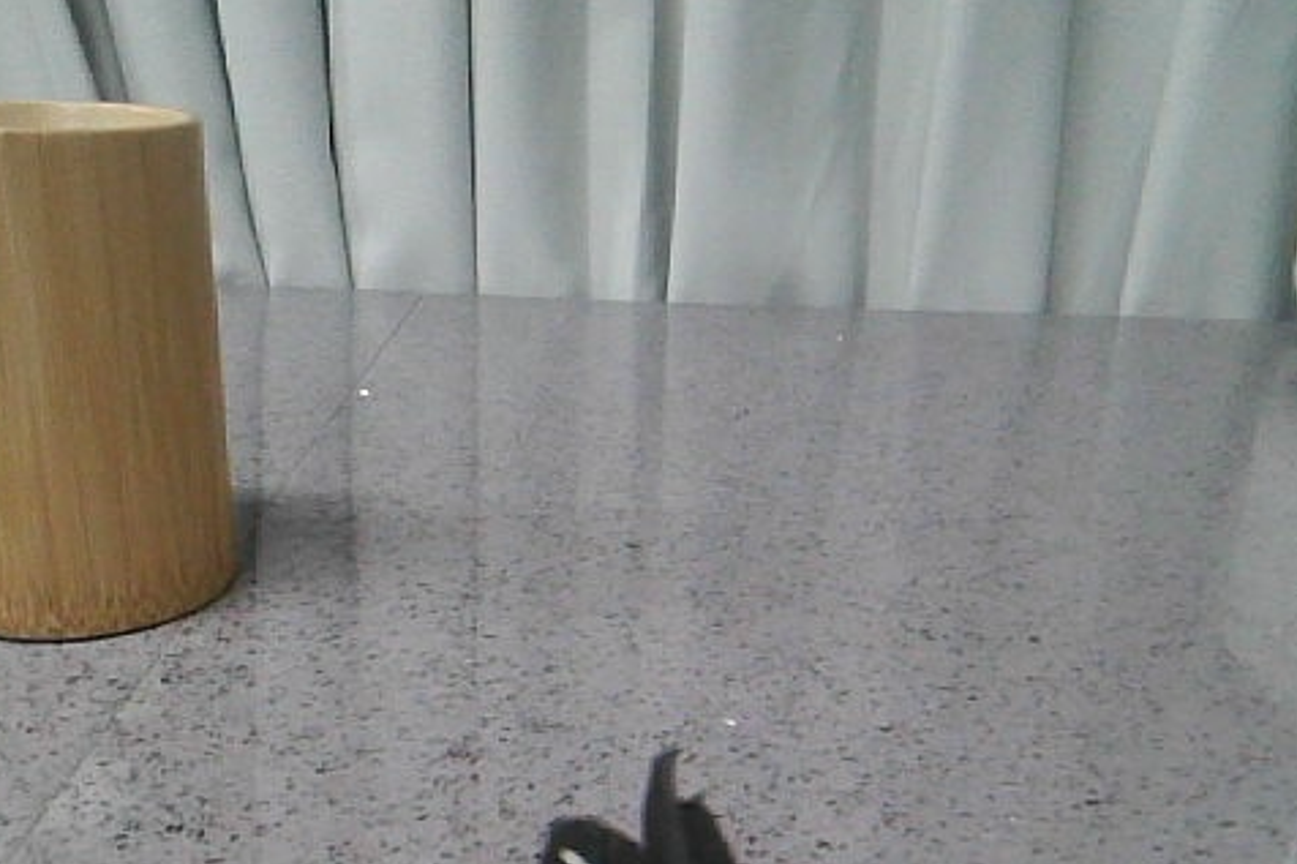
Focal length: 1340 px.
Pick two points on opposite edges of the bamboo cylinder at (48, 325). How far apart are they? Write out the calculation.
Physical size: about 15.0 cm
Opposite edges: (28, 102), (76, 636)
Size in pixels = sqrt((76 - 28)^2 + (636 - 102)^2) = 536 px
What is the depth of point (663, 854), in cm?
10.3
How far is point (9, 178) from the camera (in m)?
0.311
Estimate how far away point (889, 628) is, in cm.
38.1
